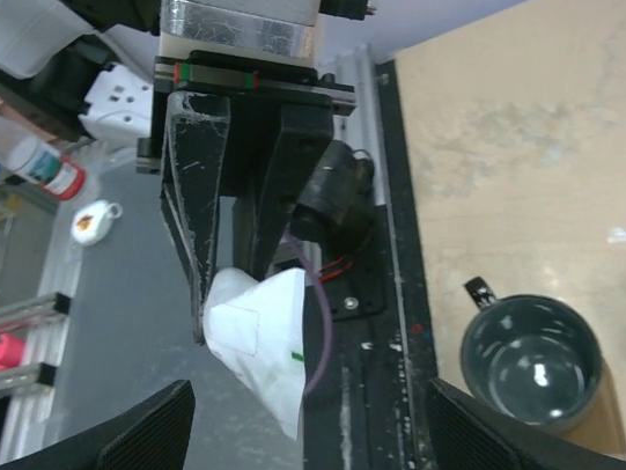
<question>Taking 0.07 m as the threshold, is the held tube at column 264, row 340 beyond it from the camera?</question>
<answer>yes</answer>
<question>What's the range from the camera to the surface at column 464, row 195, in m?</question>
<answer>0.54 m</answer>
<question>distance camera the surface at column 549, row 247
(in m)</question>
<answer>0.48 m</answer>
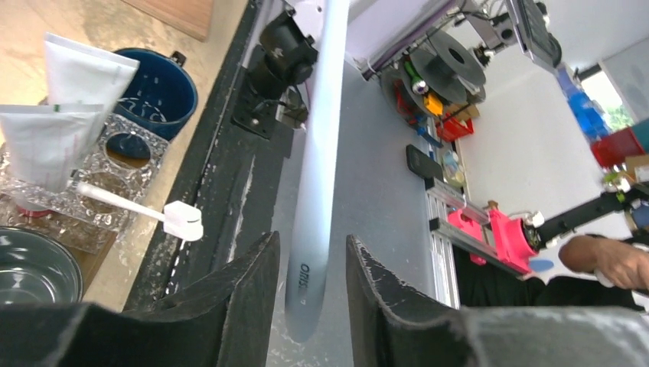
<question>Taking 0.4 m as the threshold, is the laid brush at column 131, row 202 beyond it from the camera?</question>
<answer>no</answer>
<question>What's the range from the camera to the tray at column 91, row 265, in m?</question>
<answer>0.31 m</answer>
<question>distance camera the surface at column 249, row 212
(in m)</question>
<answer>0.47 m</answer>
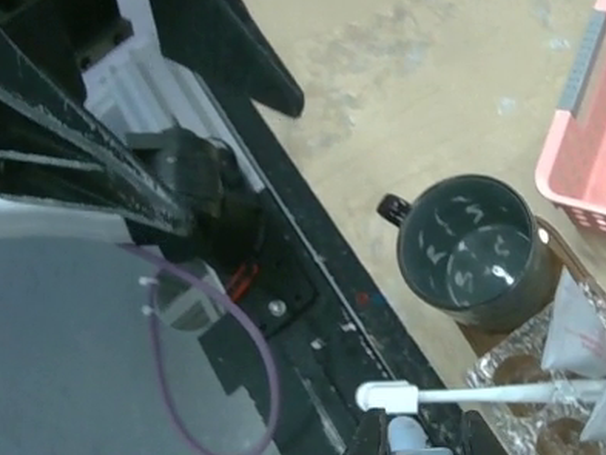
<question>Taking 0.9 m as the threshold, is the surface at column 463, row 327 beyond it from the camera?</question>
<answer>no</answer>
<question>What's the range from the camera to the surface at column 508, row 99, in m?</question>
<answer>0.55 m</answer>
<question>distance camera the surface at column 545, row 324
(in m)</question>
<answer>0.37 m</answer>
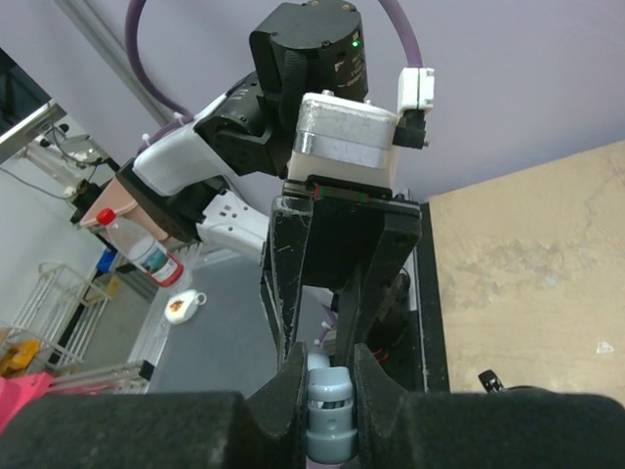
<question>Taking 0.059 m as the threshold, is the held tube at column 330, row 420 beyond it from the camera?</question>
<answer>yes</answer>
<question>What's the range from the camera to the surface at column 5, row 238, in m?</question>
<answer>2.57 m</answer>
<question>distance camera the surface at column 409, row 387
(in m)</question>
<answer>0.53 m</answer>
